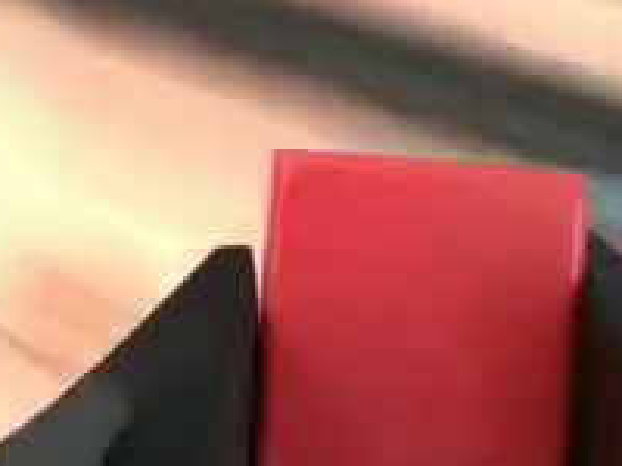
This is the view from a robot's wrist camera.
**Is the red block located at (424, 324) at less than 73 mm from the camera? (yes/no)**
No

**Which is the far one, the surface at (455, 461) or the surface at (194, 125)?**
The surface at (194, 125)

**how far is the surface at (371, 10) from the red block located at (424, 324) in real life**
178 mm

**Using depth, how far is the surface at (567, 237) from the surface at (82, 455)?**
52 mm

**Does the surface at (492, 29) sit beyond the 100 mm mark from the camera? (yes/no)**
Yes

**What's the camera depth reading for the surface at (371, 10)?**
261 mm

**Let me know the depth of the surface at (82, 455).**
63 mm

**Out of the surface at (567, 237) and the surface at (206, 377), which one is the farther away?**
The surface at (567, 237)

